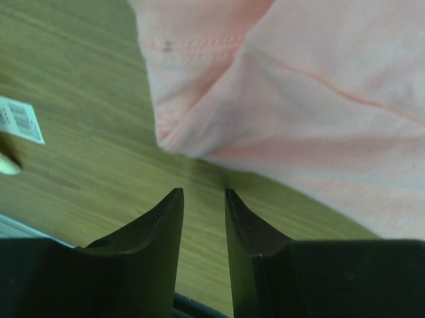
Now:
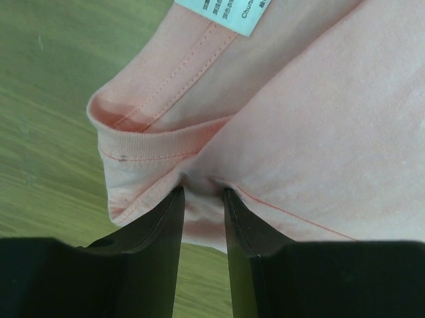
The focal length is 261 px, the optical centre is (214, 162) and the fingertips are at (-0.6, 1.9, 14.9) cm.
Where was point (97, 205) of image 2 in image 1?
[151, 158]
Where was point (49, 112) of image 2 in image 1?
[96, 48]
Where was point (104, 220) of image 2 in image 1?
[159, 175]
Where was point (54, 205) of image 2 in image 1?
[110, 159]
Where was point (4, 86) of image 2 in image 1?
[53, 23]
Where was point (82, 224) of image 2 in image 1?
[138, 180]
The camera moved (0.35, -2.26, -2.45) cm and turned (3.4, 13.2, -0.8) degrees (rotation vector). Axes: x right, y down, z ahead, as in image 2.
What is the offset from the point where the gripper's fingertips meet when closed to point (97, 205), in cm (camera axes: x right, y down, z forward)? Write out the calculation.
In image 1: (151, 158)
Lens distortion: small
With the camera's turn undone = (151, 158) rotated by (-3.4, -13.2, 0.8) degrees = (82, 172)
Disparity in y = 172 - 205 = -33 px
Pixels from centre = 172 - 162 = 10 px
Depth = (focal length × move down - pixels from centre × move ahead) / disparity = (261 × (-2.26) - 10 × (-2.45)) / (-33) = (-589.86 - (-24.5)) / (-33) = -565.36 / (-33) = 17.1 cm
Right of the camera = (x - centre x) × depth / focal length = (97 - 214) × 17.1 / 261 = -7.7 cm
Down from the camera = (y - centre y) × depth / focal length = (205 - 162) × 17.1 / 261 = 2.8 cm
From the fingertips = (right, down, depth) - fingertips = (-7.7, 2.8, 17.1) - (-0.6, 1.9, 14.9) = (-7.1, 0.9, 2.2) cm
Is that point where the fingertips would close? no
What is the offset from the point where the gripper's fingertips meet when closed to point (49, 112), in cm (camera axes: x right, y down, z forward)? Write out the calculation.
In image 1: (96, 48)
Lens distortion: small
With the camera's turn undone = (96, 48) rotated by (-3.4, -13.2, 0.8) degrees = (20, 49)
Disparity in y = 49 - 112 = -63 px
Pixels from centre = 49 - 162 = -113 px
Depth = (focal length × move down - pixels from centre × move ahead) / disparity = (261 × (-2.26) - (-113) × (-2.45)) / (-63) = (-589.86 - 276.85) / (-63) = -866.71 / (-63) = 13.8 cm
Right of the camera = (x - centre x) × depth / focal length = (49 - 214) × 13.8 / 261 = -8.7 cm
Down from the camera = (y - centre y) × depth / focal length = (112 - 162) × 13.8 / 261 = -2.6 cm
From the fingertips = (right, down, depth) - fingertips = (-8.7, -2.6, 13.8) - (-0.6, 1.9, 14.9) = (-8.1, -4.5, -1.1) cm
Is that point where the fingertips would close? no
